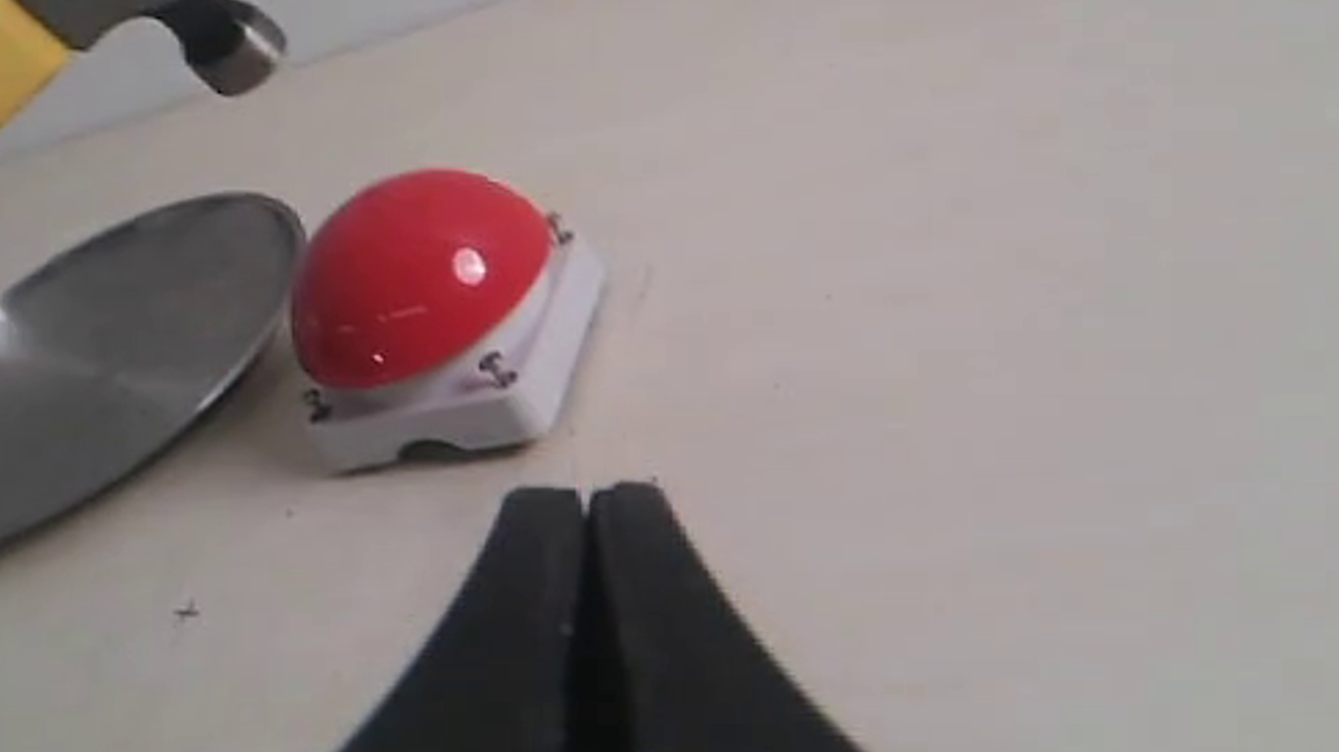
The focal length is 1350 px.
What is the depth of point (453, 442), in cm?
42.7
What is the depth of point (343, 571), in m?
0.42
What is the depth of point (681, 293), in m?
0.46
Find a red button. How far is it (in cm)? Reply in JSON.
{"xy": [431, 254], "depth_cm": 42.0}
